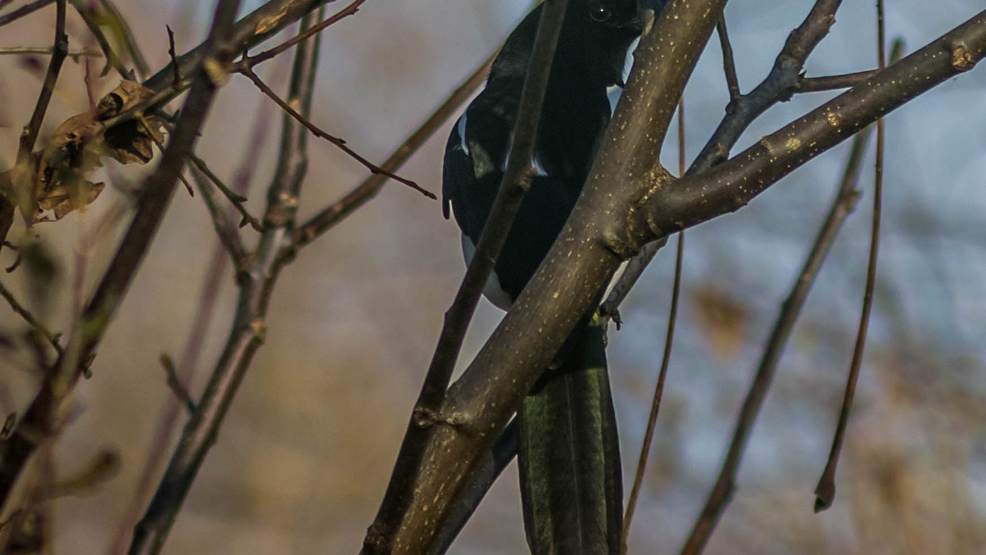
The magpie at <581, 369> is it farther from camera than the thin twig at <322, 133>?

yes

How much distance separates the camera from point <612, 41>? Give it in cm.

143.8 cm

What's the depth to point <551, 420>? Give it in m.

1.052 m

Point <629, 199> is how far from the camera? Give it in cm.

84.5 cm

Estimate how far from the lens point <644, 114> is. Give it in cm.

86.0 cm

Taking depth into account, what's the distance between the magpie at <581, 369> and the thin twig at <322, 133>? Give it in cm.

27.5 cm

